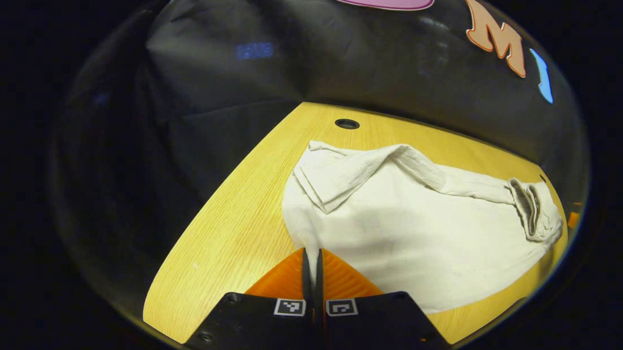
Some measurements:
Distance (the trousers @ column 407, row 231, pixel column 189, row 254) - 0.222 m.
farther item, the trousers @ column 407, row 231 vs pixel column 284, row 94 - Pixel column 284, row 94.
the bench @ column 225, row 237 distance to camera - 0.158 m.
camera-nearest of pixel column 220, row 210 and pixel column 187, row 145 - Pixel column 220, row 210.
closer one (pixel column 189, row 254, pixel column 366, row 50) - Pixel column 189, row 254.
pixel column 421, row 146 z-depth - 0.329 m.
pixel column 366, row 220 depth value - 0.172 m.
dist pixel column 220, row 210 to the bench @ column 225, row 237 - 0.039 m.
